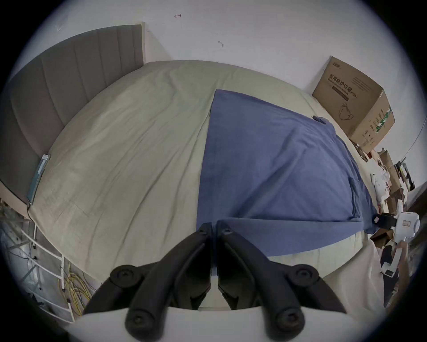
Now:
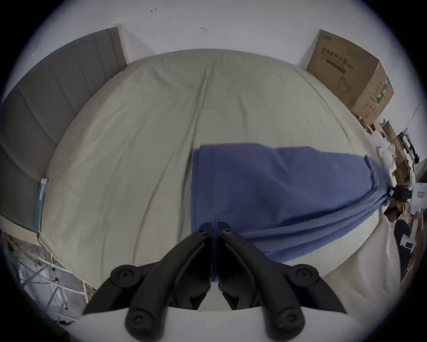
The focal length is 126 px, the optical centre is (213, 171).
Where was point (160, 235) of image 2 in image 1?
[151, 226]
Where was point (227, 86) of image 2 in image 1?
[234, 102]
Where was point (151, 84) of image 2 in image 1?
[163, 88]
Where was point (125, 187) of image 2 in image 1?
[125, 178]
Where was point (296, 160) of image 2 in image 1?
[288, 177]
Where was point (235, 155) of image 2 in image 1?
[231, 165]
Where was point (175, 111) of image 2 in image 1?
[183, 118]
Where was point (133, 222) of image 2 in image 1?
[128, 211]
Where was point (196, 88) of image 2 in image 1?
[205, 99]
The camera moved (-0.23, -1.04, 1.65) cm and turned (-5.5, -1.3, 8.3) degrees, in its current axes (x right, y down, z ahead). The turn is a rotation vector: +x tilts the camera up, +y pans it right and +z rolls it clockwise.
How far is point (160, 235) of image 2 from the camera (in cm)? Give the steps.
In image 1: (151, 226)
Lens distortion: too large to triangulate
Depth: about 13.8 cm
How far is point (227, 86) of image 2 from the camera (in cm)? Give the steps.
In image 1: (234, 102)
Lens distortion: too large to triangulate
Depth: about 29.8 cm
